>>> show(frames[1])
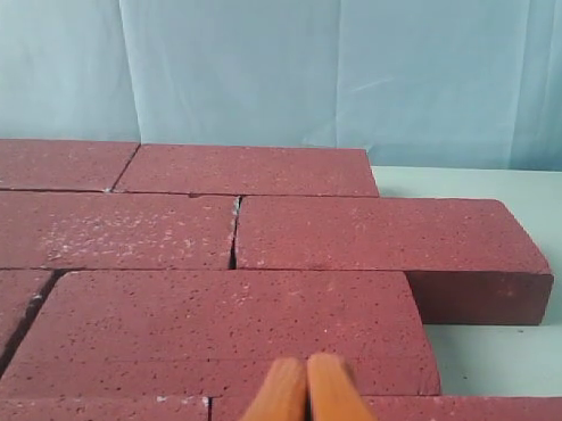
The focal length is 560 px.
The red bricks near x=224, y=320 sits 23.6 centimetres from the gripper's fingertips.
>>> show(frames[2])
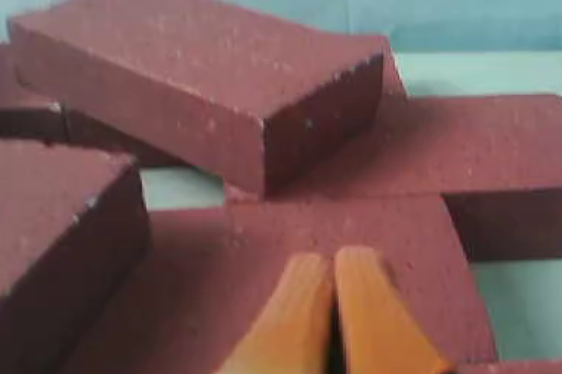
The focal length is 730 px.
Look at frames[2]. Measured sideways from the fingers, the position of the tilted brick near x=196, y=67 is 8.2 centimetres to the left.
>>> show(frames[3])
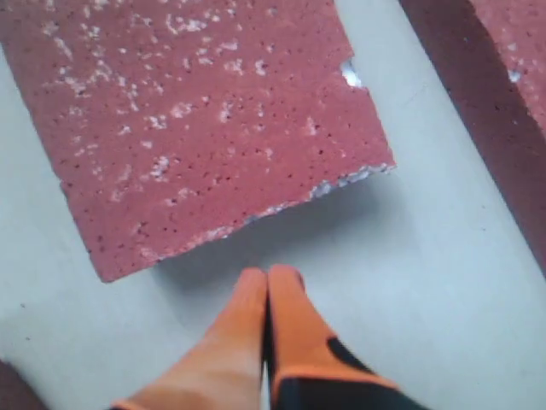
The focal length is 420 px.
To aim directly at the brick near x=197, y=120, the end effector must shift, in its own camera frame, up.
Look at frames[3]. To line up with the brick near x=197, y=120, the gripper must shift left.
